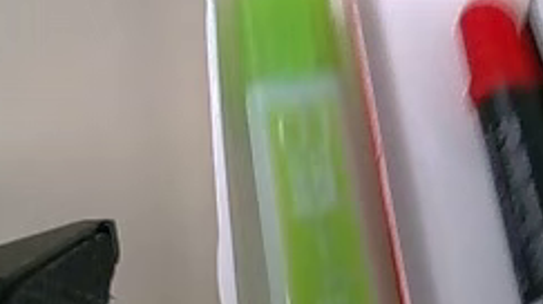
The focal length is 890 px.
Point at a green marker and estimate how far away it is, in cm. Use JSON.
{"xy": [311, 226], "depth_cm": 19.7}
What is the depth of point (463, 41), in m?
0.218
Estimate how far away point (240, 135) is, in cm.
20.9
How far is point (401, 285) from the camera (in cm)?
19.2
